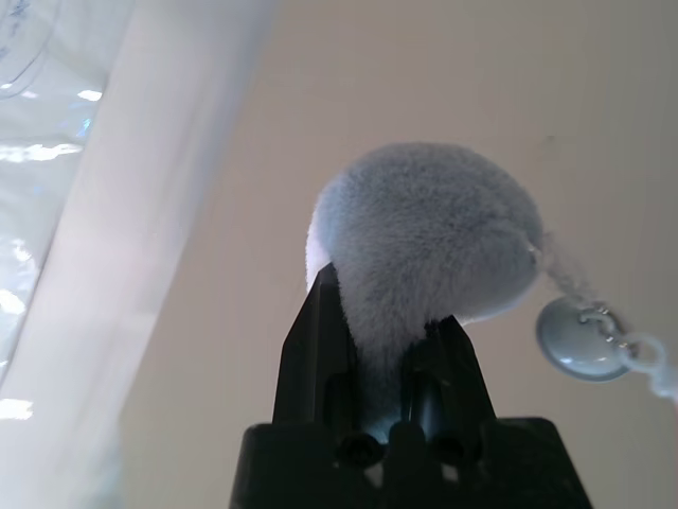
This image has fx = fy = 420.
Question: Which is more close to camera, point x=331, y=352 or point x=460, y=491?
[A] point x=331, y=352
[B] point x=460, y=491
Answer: B

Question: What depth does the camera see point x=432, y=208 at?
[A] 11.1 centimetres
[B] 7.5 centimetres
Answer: A

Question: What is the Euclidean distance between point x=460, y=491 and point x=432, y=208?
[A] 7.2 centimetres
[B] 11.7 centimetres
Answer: A

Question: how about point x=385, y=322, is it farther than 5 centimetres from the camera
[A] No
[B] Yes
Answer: B

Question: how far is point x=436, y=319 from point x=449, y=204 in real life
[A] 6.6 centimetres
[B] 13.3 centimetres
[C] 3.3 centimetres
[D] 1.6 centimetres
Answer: C

